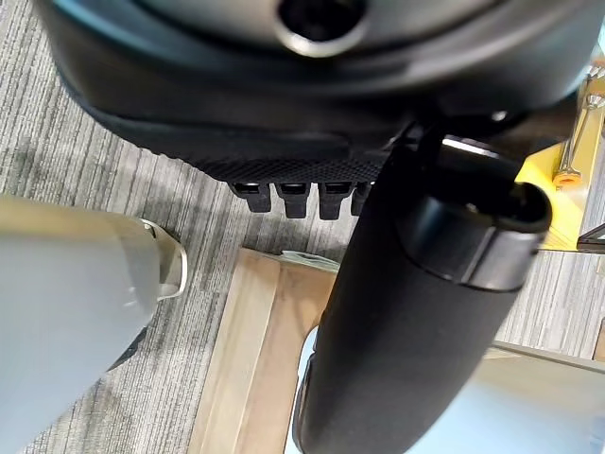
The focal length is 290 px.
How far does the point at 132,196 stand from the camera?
424 millimetres

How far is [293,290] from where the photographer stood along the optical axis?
36.8 centimetres

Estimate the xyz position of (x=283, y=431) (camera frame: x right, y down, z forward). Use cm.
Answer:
(-4.5, 25.2, 37.3)

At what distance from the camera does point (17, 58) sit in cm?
36.0

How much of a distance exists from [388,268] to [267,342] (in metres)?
0.331

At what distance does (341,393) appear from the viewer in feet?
0.301

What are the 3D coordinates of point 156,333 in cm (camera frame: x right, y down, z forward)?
(-25.6, 15.2, 45.5)

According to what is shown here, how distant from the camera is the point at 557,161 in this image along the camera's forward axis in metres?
0.596

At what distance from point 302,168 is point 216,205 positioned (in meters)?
0.425

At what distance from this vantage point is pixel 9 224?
0.112 m

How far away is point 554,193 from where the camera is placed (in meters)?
0.595

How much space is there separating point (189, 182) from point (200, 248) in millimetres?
107

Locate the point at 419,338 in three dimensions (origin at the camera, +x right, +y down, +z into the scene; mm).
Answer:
(25, 25, 72)

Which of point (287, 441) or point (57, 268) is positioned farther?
point (287, 441)

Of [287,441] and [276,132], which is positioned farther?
[287,441]

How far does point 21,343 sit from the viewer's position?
11.5cm

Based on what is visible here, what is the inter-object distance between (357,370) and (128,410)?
1.746 feet

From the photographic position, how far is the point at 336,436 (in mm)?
102

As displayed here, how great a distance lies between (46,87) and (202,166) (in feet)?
1.540

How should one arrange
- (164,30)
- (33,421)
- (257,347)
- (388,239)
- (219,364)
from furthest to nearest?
(219,364), (257,347), (33,421), (388,239), (164,30)

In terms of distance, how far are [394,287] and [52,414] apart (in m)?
0.181

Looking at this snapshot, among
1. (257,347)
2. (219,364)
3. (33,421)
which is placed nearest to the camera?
(33,421)

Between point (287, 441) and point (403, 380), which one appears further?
point (287, 441)
